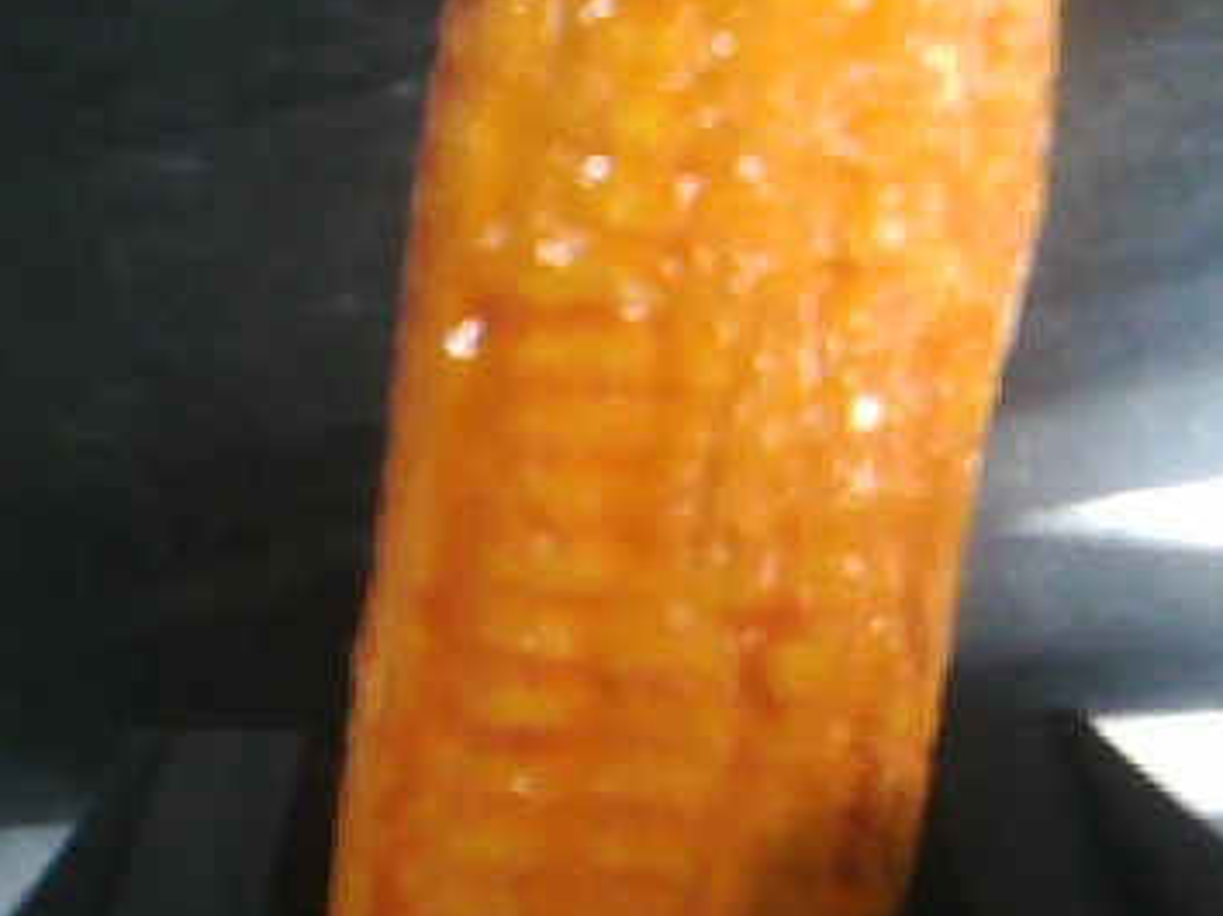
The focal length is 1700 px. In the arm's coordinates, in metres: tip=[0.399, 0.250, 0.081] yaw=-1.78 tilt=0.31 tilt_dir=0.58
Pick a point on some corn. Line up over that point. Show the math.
Corn: pixel (730, 198)
Going straight down, the gripper lands at: (607, 858)
Error right in the image ~ 0.012 m
Error up in the image ~ 0.045 m
Image right, in the arm's axes = (cos(yaw), sin(yaw)) = (cos(-1.78), sin(-1.78)) = (-0.208, -0.978)
Image up, in the arm's axes = (-sin(yaw), cos(yaw)) = (0.978, -0.208)
Move = error right * image right + error up * image up = 0.012 * (-0.208, -0.978) + 0.045 * (0.978, -0.208) = (0.042, -0.021) m
New position = tip + move = (0.399, 0.250) + (0.042, -0.021) = (0.441, 0.229) m
Distance to move = sqrt(0.042**2 + (-0.021)**2) = 0.047 m
Lined up before moving (within 0.02 m)? 0.047 >= 0.02, so no
